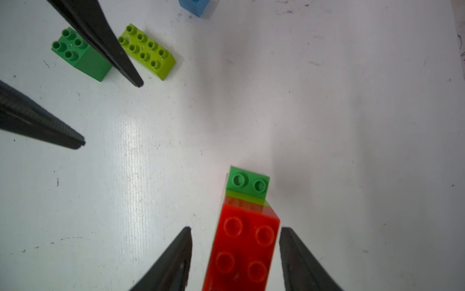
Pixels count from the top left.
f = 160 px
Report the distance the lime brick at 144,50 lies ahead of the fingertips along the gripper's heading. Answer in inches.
The lime brick at 144,50 is 6.7 inches ahead.
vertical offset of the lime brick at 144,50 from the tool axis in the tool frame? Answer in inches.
You'd move 3.8 inches up.
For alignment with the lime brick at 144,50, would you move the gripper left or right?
Left for the lime brick at 144,50.
